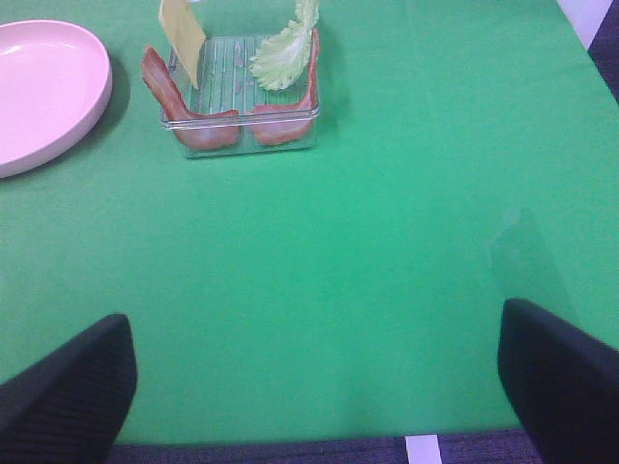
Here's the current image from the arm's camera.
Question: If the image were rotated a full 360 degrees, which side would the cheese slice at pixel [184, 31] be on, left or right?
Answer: left

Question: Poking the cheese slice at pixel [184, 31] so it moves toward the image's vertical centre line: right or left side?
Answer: left

